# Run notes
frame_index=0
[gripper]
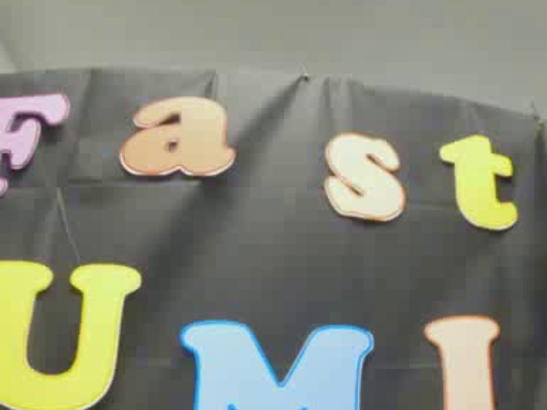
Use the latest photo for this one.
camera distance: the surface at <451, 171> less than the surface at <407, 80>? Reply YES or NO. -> YES
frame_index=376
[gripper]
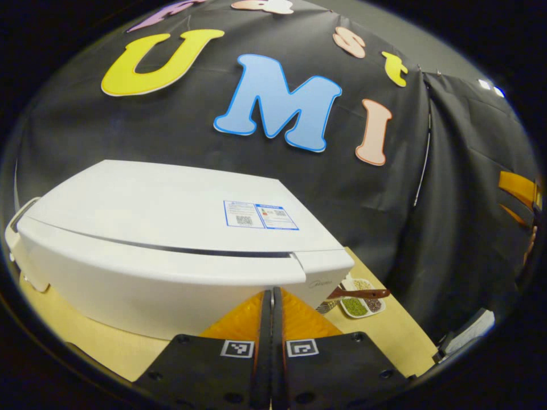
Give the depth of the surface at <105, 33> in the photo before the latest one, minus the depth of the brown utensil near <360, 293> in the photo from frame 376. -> 80.3 in
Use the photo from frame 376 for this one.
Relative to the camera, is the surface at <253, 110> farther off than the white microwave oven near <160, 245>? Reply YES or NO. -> YES
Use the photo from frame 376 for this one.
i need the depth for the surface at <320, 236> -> about 8.7 in
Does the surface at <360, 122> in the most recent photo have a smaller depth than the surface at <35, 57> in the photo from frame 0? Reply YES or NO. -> YES
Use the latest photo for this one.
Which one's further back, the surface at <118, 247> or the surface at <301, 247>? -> the surface at <301, 247>
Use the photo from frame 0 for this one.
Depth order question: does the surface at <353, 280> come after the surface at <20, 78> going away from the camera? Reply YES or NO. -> NO
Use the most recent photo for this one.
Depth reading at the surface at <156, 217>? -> about 6.4 in
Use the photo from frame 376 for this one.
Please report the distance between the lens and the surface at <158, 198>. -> about 7.8 in
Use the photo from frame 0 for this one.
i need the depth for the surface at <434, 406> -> about 29.9 in
